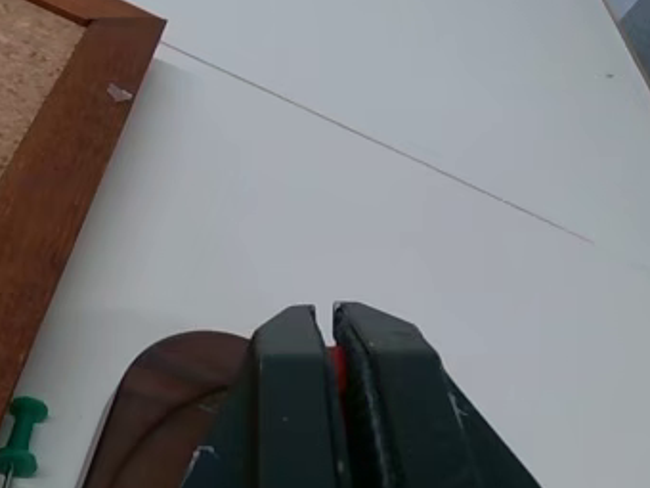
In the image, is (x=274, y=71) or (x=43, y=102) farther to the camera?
(x=274, y=71)

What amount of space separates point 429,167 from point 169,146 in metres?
0.093

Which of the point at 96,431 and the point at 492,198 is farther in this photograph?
the point at 492,198

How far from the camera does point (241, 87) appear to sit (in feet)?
0.733

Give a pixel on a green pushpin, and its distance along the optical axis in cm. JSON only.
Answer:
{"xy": [16, 448], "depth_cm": 11.8}

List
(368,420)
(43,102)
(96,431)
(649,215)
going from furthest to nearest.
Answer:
1. (649,215)
2. (43,102)
3. (96,431)
4. (368,420)

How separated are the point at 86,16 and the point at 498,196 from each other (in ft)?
0.468

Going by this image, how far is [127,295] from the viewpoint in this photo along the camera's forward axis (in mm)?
152

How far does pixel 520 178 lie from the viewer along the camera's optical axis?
10.78 inches

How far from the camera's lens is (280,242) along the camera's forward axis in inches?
7.27

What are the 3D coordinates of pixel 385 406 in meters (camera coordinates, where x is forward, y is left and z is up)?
(0.072, -0.006, -0.016)

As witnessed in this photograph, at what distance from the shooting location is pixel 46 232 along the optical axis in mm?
138

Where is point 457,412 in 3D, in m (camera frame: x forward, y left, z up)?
(0.073, -0.013, -0.016)

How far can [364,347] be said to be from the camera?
8.2cm

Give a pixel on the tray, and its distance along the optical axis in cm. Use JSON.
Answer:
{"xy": [132, 444], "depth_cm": 12.4}

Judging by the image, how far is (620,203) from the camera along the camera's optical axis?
30.1 cm

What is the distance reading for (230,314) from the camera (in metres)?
0.160

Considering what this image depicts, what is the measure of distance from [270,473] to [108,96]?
0.433 ft

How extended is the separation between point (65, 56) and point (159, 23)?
0.111 ft
